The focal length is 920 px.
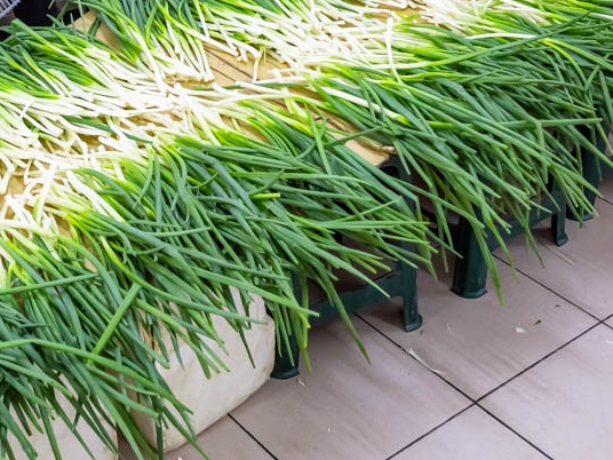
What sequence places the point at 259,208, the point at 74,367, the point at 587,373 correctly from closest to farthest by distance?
1. the point at 74,367
2. the point at 259,208
3. the point at 587,373

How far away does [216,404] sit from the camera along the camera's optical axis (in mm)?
1796

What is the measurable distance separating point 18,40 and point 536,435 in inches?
48.9

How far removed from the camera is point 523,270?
2.31m

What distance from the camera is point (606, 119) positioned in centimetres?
169

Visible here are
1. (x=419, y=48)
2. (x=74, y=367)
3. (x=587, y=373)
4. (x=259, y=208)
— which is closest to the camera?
(x=74, y=367)

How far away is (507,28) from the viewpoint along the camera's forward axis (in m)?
1.77

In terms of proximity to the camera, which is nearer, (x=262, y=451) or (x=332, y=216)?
(x=332, y=216)

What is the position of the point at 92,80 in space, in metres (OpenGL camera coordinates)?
(-0.37, 0.26, -1.57)

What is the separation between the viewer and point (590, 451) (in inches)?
71.8

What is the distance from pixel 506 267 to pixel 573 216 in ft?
0.92

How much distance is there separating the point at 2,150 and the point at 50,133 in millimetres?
89

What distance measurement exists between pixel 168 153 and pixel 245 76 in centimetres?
34

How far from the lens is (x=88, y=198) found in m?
1.29

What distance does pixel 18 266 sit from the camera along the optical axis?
1.18 metres

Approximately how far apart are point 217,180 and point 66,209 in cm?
22

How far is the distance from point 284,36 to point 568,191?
59cm

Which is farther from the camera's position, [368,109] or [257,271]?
[368,109]

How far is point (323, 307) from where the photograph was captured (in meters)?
1.96

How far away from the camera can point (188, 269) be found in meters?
1.19

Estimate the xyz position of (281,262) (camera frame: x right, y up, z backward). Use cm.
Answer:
(-3, -4, -125)

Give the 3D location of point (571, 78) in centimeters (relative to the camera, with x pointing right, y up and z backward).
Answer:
(46, 27, -166)

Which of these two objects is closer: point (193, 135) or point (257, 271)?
point (257, 271)
